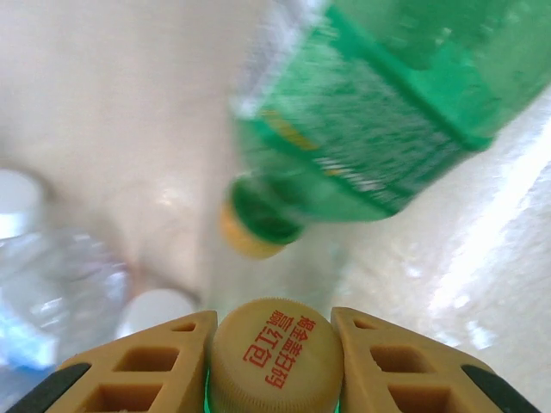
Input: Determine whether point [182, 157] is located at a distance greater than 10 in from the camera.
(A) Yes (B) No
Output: B
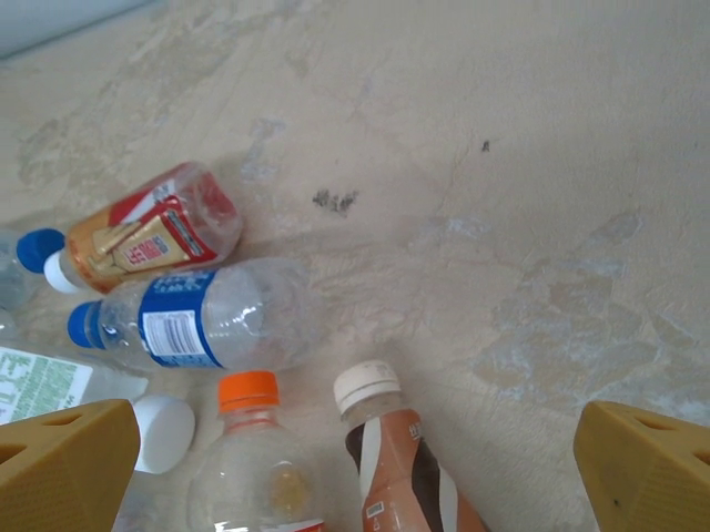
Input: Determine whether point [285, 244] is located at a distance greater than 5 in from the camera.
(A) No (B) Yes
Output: B
